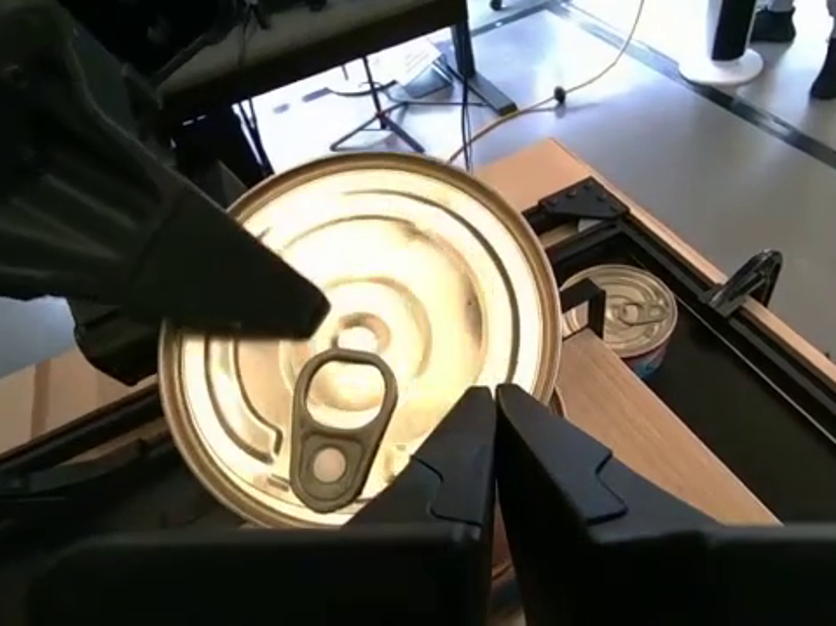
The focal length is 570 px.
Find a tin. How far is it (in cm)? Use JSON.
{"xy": [419, 251], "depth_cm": 13.4}
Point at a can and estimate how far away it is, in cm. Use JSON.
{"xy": [639, 323], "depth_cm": 40.2}
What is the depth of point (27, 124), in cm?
11.1
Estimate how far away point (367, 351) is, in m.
0.129
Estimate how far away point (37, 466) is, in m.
0.451
